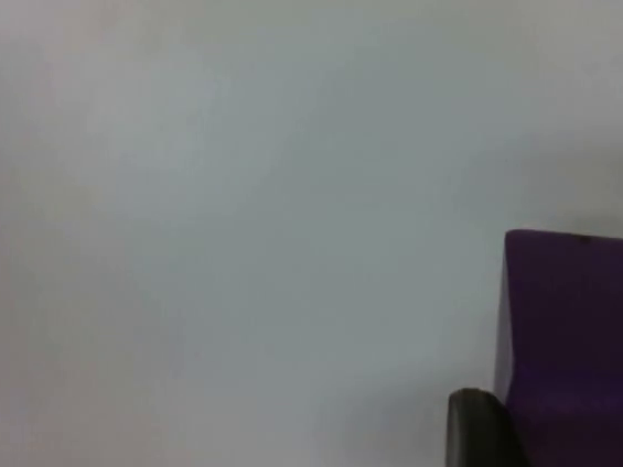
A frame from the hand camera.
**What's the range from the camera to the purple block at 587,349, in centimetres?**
approx. 11.1 centimetres

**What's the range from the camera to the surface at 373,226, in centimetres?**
approx. 20.4 centimetres

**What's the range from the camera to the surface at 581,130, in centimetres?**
approx. 20.5 centimetres

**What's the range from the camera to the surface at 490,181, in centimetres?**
approx. 20.3 centimetres

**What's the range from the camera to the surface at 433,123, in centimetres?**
approx. 20.9 centimetres

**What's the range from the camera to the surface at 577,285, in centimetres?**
approx. 12.7 centimetres

